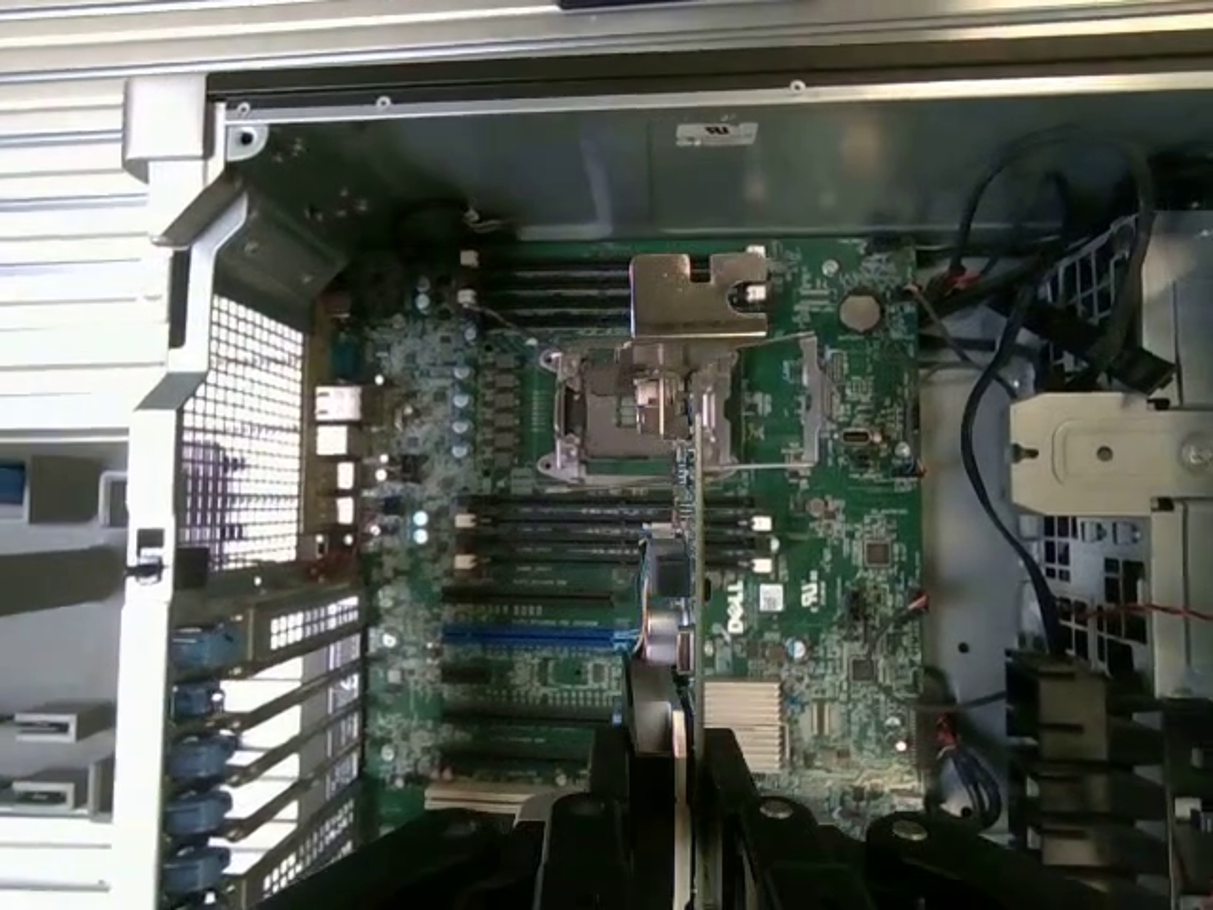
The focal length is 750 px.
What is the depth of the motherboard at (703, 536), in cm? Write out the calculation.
Actual size ≈ 28.8 cm
Edge pixels: (365, 542), (920, 533)
Size in the image = √((920 − 365)² + (542 − 533)²) = 555 px
Depth = focal length × actual size ÷ size in the image = 750 × 28.8 ÷ 555 = 38.9 cm
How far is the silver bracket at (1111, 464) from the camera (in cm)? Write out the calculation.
Actual size ≈ 4.8 cm
Edge pixels: (1111, 393), (1111, 514)
Size in the image = 514 − 393 = 121 px
Depth = focal length × actual size ÷ size in the image = 750 × 4.8 ÷ 121 = 29.8 cm
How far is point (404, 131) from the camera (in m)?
0.270
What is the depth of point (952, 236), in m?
0.377
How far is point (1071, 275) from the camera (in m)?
0.352
